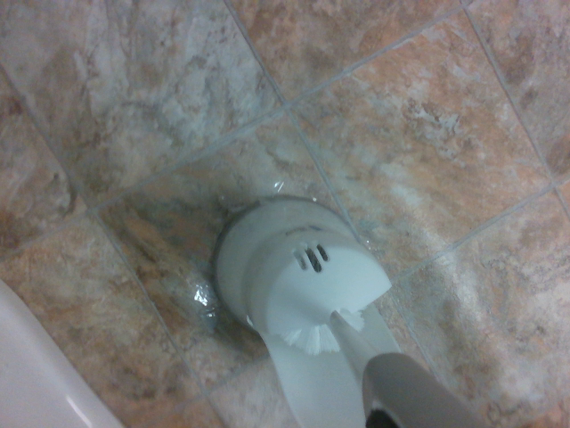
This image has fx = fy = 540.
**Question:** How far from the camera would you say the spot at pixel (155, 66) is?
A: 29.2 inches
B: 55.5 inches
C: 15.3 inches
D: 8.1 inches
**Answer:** D

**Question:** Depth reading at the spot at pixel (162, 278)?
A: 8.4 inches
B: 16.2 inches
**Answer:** A

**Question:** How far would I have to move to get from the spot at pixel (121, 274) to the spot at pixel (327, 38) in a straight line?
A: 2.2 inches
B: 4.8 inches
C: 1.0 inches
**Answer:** B

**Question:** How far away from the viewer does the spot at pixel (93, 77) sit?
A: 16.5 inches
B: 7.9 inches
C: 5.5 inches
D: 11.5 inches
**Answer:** B

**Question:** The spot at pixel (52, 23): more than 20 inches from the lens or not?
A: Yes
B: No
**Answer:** B

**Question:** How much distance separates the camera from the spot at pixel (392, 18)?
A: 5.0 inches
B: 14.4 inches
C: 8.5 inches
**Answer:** C

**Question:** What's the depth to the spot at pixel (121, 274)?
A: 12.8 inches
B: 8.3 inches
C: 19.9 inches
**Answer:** B

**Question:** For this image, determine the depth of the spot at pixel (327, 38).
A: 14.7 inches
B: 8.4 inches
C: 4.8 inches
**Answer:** B

